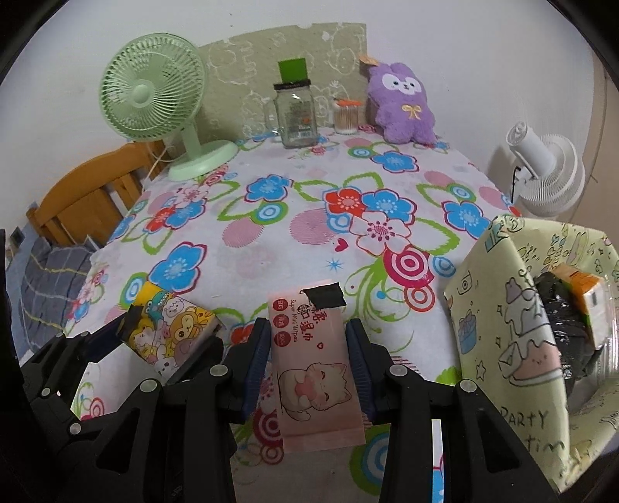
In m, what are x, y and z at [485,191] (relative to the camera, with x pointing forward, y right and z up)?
(0.290, 0.285, 0.118)

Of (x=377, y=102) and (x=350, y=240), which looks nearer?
(x=350, y=240)

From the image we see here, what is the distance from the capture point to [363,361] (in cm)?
8.5

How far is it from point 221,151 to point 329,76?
306mm

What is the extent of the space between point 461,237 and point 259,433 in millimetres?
275

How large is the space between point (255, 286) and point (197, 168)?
1.107 feet

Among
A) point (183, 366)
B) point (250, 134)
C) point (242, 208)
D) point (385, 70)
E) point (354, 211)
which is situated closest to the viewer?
point (183, 366)

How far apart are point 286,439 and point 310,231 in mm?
211

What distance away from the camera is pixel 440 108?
0.46 meters

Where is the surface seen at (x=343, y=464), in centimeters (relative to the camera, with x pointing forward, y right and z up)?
(11.5, 2.4, -13.2)

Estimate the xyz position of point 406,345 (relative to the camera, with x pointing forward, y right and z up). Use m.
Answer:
(0.166, 0.077, -0.062)

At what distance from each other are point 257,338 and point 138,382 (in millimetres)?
172

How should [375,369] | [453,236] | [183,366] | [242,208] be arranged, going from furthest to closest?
[242,208] > [453,236] > [183,366] > [375,369]

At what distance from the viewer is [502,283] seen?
9.6 centimetres

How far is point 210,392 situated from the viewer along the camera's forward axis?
64 mm

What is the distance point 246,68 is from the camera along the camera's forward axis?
1.306 feet

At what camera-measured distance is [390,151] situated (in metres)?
0.39

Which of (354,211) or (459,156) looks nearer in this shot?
(354,211)

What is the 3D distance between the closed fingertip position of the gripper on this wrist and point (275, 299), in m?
0.03

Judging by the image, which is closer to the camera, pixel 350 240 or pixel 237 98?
pixel 350 240

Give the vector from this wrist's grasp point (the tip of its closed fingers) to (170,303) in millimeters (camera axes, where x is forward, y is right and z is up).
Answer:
(5, -90, 12)

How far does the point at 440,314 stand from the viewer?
17.8cm

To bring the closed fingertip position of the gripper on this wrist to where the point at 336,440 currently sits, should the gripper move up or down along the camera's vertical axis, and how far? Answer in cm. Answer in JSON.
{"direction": "down", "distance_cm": 4.6}

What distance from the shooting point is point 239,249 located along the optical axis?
259 millimetres

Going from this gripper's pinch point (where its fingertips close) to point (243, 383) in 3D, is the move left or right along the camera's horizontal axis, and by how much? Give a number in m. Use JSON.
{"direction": "left", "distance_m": 0.023}

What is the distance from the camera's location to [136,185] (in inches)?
22.19

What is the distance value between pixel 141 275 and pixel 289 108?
371mm
